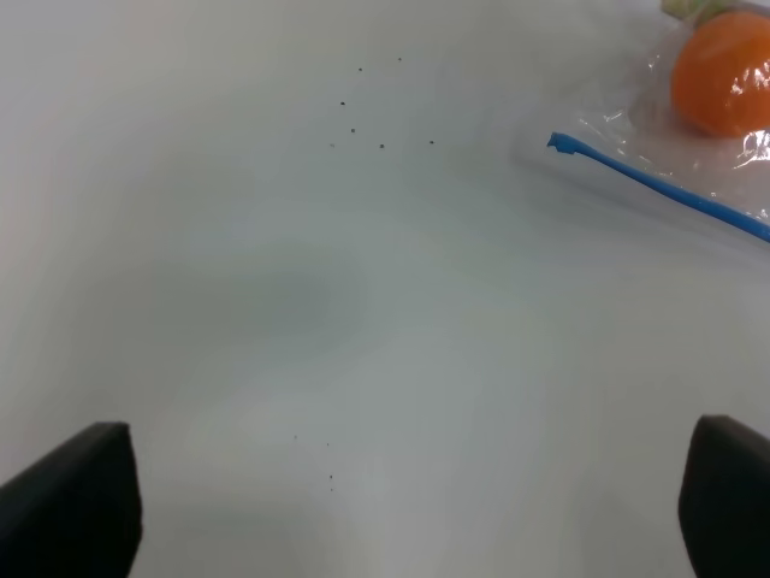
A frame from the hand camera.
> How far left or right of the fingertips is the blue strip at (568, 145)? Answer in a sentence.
The left/right displacement of the blue strip at (568, 145) relative to the tool tip is 10.7 cm right.
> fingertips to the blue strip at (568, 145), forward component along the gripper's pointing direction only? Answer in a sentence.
Ignoring sideways offset, the blue strip at (568, 145) is ahead of the fingertips along the approach axis by 34.6 cm.
